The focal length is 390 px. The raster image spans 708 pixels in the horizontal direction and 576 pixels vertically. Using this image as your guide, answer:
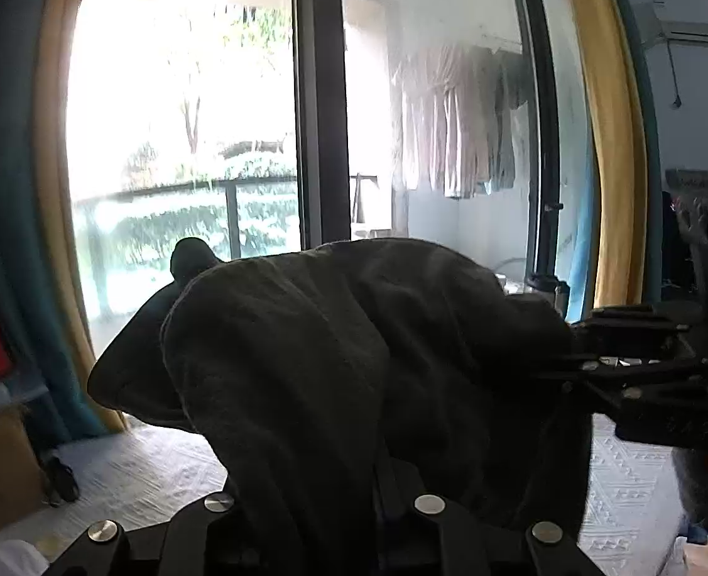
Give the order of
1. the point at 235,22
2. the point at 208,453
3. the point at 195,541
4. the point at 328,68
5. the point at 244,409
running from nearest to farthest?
the point at 195,541 < the point at 244,409 < the point at 208,453 < the point at 235,22 < the point at 328,68

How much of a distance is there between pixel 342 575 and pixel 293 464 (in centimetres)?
3.3

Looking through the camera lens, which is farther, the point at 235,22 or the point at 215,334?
the point at 235,22

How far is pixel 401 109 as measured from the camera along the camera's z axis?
1.835 m

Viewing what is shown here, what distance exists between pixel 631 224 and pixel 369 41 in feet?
5.234

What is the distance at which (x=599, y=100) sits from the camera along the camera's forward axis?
0.858 metres

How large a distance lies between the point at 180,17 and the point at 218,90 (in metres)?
0.144

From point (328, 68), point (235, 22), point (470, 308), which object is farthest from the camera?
point (328, 68)

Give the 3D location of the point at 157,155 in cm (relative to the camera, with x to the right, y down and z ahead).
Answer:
(-27.9, -20.1, 48.9)

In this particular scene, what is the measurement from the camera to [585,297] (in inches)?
43.73

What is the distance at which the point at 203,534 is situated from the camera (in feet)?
0.204

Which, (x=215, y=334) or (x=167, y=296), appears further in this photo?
(x=167, y=296)

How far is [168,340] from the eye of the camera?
10.2 cm

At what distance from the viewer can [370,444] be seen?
4.07 inches

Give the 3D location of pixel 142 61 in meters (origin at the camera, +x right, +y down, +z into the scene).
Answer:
(-0.291, -0.338, 0.427)

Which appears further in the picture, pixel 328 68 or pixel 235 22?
pixel 328 68

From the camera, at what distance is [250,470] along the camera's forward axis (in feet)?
0.267

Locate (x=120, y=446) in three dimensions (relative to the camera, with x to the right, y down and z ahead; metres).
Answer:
(-0.314, 0.208, 0.422)

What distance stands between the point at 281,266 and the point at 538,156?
1.186m

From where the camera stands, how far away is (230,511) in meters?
0.073

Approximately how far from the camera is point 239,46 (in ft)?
1.717

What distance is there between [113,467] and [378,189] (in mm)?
2241

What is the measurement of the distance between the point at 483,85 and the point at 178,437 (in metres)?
1.693
